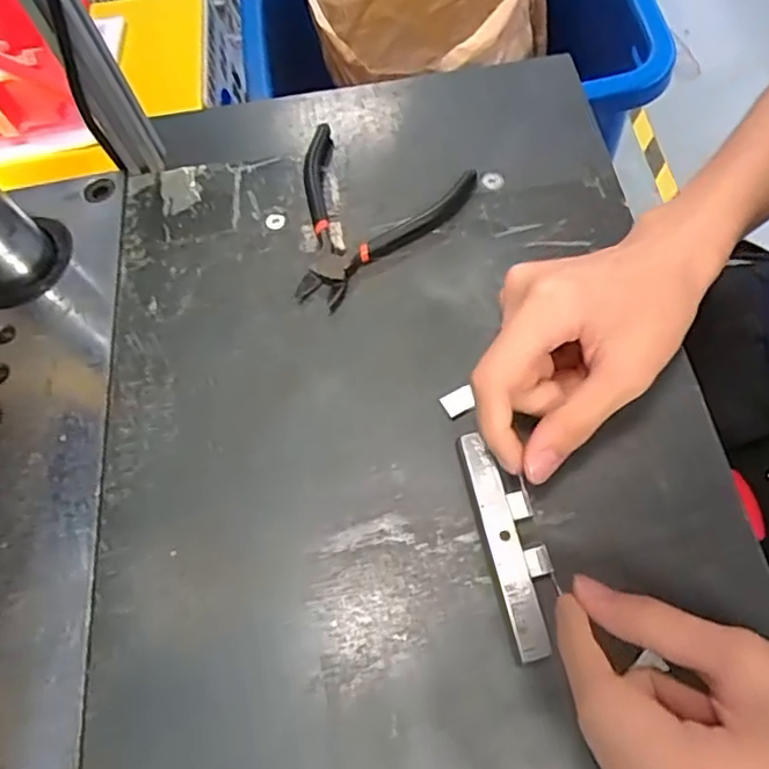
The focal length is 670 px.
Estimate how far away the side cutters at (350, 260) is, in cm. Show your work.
Endpoints: (298, 300), (476, 172)
True size ~ 12.8 cm
Size in pixels = sqrt((476 - 298)**2 + (300 - 172)**2) = 219 px
Distance from the camera = focal length * true size / size in pixels = 670 * 12.8 / 219 = 39.2 cm
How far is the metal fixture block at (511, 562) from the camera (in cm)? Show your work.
Endpoints: (473, 431), (542, 660)
True size ~ 10.6 cm
Size in pixels = sqrt((542 - 473)**2 + (660 - 431)**2) = 239 px
Distance from the camera = focal length * true size / size in pixels = 670 * 10.6 / 239 = 29.7 cm
